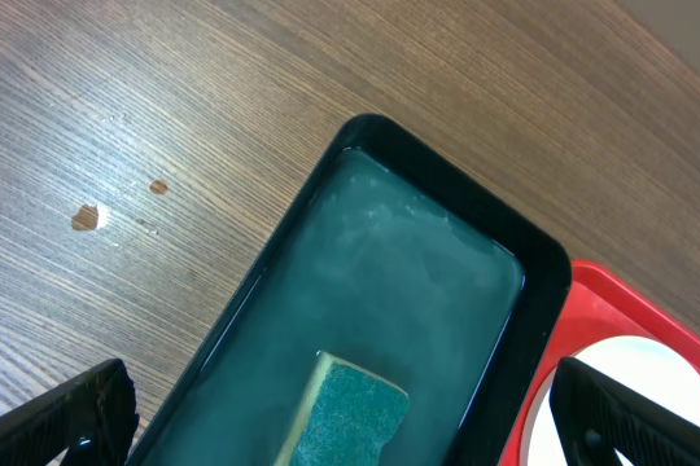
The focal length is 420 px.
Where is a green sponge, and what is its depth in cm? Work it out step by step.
Position in the image: (351, 409)
Edges: (298, 408), (385, 443)
Size in pixels = √((385 − 298)² + (443 − 408)²) = 94 px
True size ≈ 5.4 cm
Depth = focal length × true size ÷ size in pixels = 420 × 5.4 ÷ 94 = 24.1 cm
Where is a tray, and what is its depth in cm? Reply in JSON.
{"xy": [606, 312], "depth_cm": 33.1}
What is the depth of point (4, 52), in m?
0.244
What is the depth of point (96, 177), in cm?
24.8
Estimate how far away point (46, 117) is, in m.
0.245
